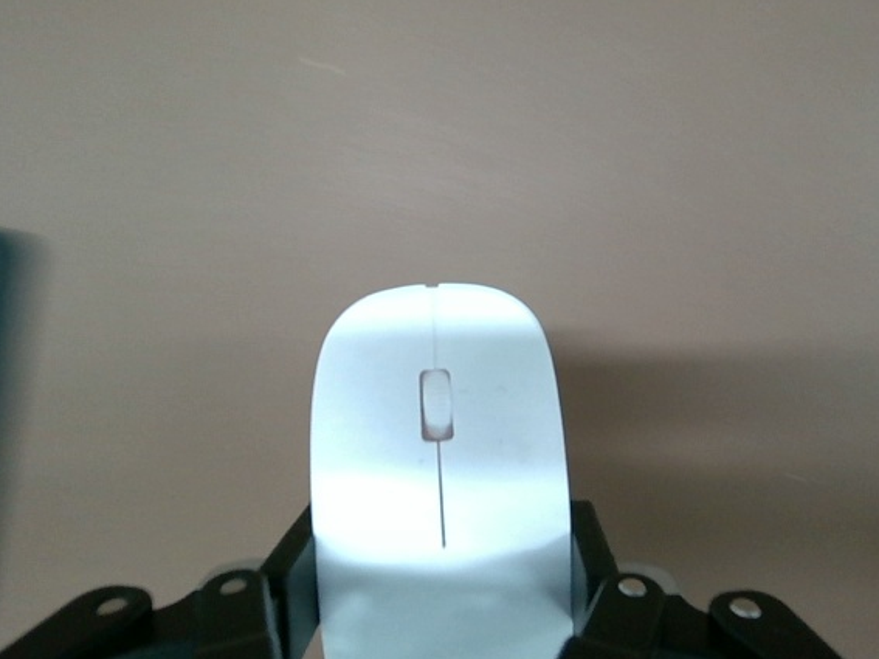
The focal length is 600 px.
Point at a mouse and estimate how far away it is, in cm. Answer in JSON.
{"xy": [441, 487], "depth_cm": 13.3}
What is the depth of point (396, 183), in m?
0.268
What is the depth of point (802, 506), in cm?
26.5
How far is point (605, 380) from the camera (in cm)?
26.8
